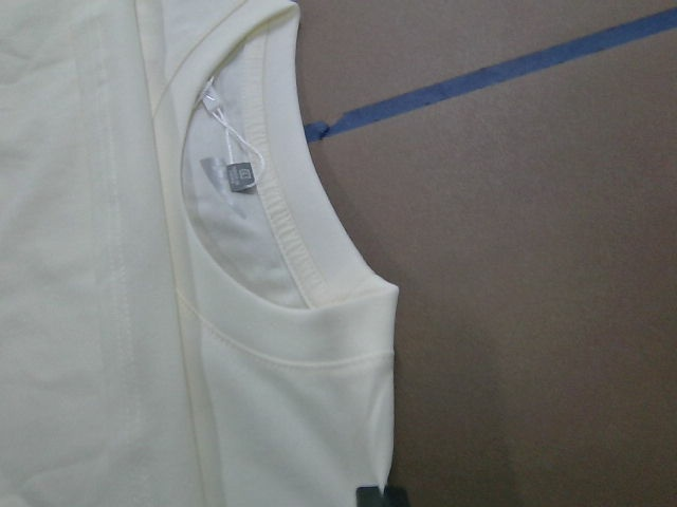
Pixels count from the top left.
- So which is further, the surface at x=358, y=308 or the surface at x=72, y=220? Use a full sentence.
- Checking the surface at x=358, y=308 against the surface at x=72, y=220, the farther from the camera turns out to be the surface at x=72, y=220.
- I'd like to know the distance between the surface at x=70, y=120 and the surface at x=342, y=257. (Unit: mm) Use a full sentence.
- From the surface at x=70, y=120 to the surface at x=342, y=257 it is 169 mm.
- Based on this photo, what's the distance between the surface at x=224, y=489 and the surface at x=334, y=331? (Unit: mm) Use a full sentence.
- Taking depth into account, the surface at x=224, y=489 and the surface at x=334, y=331 are 73 mm apart.
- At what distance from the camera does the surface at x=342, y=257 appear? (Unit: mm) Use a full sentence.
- The surface at x=342, y=257 sits 205 mm from the camera.
